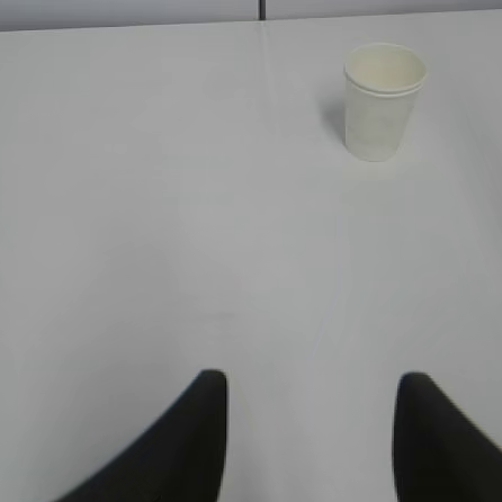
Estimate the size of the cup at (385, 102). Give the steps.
Physical size ≈ 10.3 cm
Endpoints: (385, 43), (385, 159)
Apparent size = 159 − 43 = 116 px
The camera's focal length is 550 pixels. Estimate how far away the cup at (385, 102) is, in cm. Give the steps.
Depth = focal length × physical size ÷ apparent size = 550 × 10.3 ÷ 116 = 48.8 cm
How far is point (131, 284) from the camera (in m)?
0.415
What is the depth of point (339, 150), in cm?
52.0
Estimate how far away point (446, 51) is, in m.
0.633
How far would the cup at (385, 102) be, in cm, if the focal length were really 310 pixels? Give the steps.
Depth = focal length × physical size ÷ apparent size = 310 × 10.3 ÷ 116 = 27.5 cm
